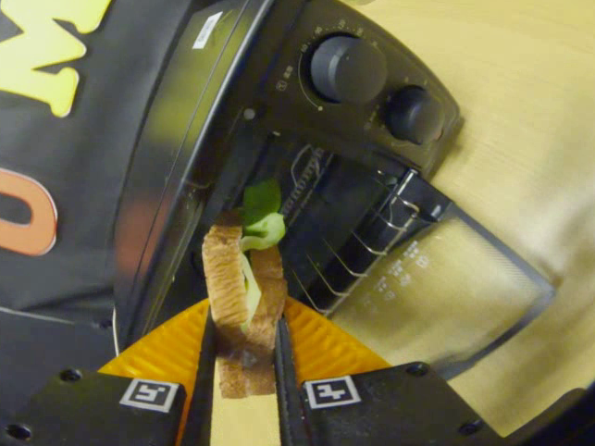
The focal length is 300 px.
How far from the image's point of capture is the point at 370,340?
10.98 inches

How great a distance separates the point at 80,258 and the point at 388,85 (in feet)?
2.803

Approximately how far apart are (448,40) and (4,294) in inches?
49.70

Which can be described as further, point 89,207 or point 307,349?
point 89,207

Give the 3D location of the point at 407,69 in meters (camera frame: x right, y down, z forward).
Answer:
(0.070, -0.100, 0.151)

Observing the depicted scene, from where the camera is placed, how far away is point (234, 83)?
0.116 meters

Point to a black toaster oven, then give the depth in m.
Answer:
[293,124], 0.143 m

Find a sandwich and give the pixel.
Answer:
(245,291)

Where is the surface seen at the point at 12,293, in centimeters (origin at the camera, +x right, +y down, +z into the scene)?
(-87.5, 30.4, 61.8)

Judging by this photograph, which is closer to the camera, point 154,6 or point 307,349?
point 307,349

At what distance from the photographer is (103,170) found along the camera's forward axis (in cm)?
57.9

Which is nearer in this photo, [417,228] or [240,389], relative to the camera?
[240,389]

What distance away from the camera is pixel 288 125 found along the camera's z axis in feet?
0.467

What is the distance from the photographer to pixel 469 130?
23.4 cm

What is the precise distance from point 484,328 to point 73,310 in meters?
1.053

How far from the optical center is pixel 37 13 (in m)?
0.296

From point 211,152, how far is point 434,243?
0.691 ft

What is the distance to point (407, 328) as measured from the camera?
0.827 ft

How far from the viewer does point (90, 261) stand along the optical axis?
69.0 centimetres

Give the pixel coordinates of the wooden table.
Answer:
(571, 124)
